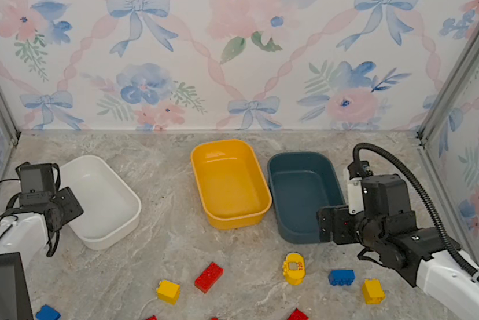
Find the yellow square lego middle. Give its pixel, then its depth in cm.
(167, 291), 90.9 cm
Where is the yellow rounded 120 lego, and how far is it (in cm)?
(294, 262), 94.6 cm
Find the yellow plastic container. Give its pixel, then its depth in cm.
(233, 189), 109.2 cm
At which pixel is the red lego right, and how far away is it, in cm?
(297, 317), 88.0 cm
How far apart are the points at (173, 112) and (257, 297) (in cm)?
56.3
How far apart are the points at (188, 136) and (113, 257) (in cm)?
41.9
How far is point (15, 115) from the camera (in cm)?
121.9
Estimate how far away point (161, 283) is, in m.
0.92
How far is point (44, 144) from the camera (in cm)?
121.1
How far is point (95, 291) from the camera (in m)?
0.93
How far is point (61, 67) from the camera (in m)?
1.11
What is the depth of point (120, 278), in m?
0.95
